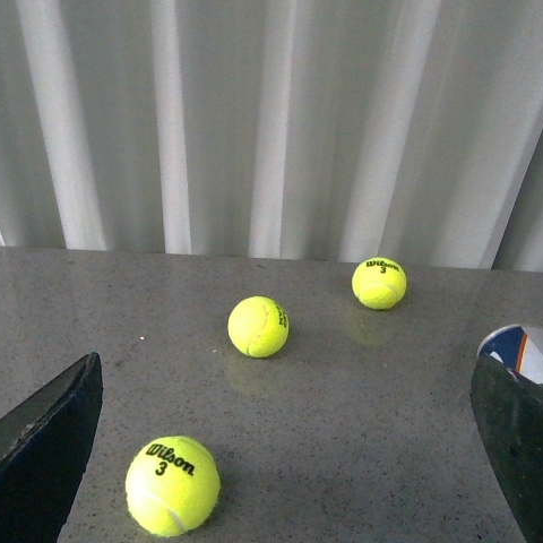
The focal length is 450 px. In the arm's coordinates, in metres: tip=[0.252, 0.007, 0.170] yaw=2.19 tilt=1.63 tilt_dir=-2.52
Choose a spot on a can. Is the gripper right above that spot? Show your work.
Can: pixel (536, 353)
Spot straight below the gripper: below the picture
Error right in the picture ≈ 0.240 m
Error up in the picture ≈ 0.223 m
Picture right, in the arm's axes = (cos(yaw), sin(yaw)) = (cos(2.19), sin(2.19)) = (-0.580, 0.814)
Picture up, in the arm's axes = (-sin(yaw), cos(yaw)) = (-0.814, -0.580)
Move = error right × picture right + error up × picture up = 0.240 × (-0.580, 0.814) + 0.223 × (-0.814, -0.580) = (-0.321, 0.066) m
Target = tip + move = (0.252, 0.007) + (-0.321, 0.066) = (-0.069, 0.073) m
Distance to move = √((-0.321)² + 0.066²) = 0.328 m
Lined up (within 0.02 m)? 0.328 ≥ 0.02, so no
